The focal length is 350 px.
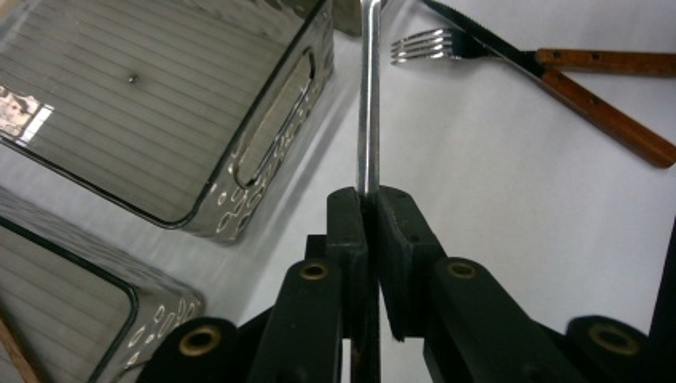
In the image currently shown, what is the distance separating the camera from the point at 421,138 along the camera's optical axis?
0.781 ft

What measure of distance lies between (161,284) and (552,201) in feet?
0.77

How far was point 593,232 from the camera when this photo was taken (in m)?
0.22

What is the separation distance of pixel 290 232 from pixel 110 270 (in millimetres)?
101

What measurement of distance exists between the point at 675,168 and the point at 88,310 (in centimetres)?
38.4

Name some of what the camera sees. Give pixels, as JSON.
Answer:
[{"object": "shiny spoon handle", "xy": [367, 96]}]

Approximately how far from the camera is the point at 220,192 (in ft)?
0.54

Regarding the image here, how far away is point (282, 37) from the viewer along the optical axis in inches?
10.02

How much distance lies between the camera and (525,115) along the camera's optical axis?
241 millimetres

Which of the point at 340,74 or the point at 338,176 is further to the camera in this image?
the point at 340,74

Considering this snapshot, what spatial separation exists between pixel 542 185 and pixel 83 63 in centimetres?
34.1

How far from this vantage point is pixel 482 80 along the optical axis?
0.820 ft

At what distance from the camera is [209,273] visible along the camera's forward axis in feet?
0.70

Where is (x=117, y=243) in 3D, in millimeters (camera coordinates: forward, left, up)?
(220, 141, -33)

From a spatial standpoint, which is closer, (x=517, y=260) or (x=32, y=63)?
(x=517, y=260)

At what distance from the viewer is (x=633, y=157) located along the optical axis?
0.23 m

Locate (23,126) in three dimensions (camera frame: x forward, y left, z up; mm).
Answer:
(243, 223, 46)

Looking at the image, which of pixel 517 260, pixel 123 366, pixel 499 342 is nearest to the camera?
pixel 499 342
